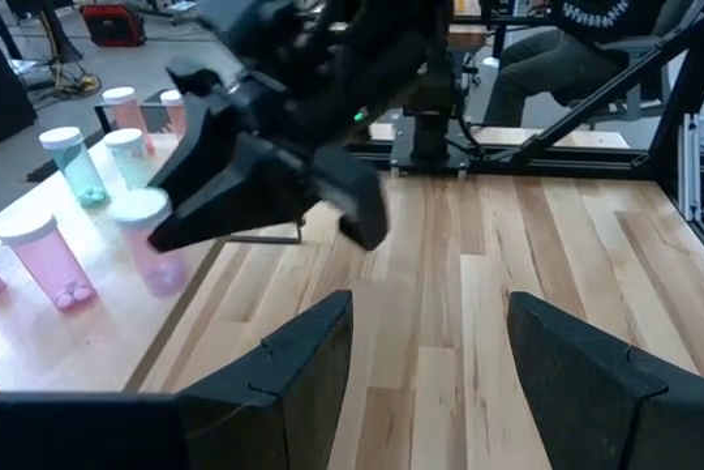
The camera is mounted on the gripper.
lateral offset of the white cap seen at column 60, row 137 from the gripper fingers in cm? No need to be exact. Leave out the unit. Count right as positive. -28
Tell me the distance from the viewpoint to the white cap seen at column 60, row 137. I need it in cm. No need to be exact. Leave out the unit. 33
